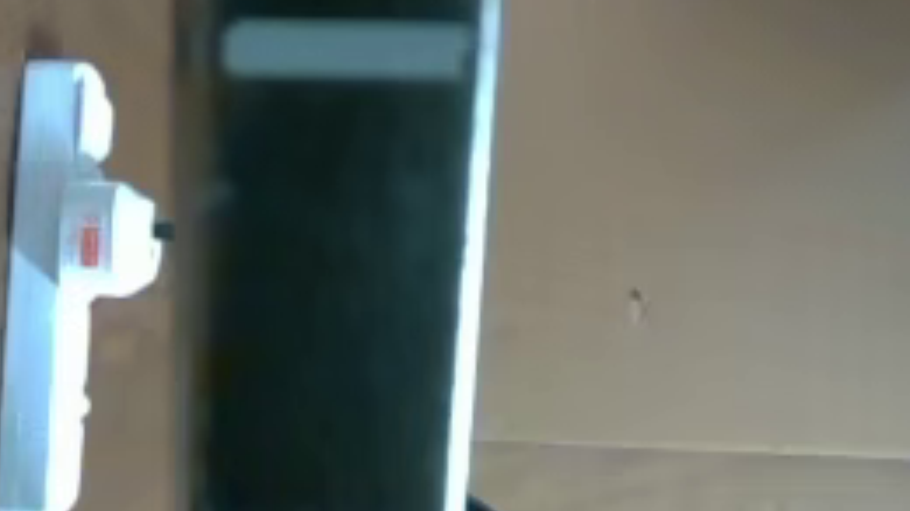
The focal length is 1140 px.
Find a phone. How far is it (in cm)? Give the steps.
Location: (341, 141)
Edge pixels: (178, 173), (475, 176)
Apparent size = √((475 - 178)² + (176 - 173)²) = 297 px
Real size ≈ 1.3 cm
Depth = focal length · real size / apparent size = 1140 · 1.3 / 297 = 5.0 cm
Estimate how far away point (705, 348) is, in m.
0.893
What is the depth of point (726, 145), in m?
0.911
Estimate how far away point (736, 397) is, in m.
0.886
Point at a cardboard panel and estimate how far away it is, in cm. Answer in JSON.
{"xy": [848, 246], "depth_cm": 88.9}
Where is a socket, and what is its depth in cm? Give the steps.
Location: (57, 281)
Edge pixels: (67, 507), (99, 75)
Apparent size = √((99 - 67)² + (507 - 75)²) = 433 px
Real size ≈ 20.6 cm
Depth = focal length · real size / apparent size = 1140 · 20.6 / 433 = 54.2 cm
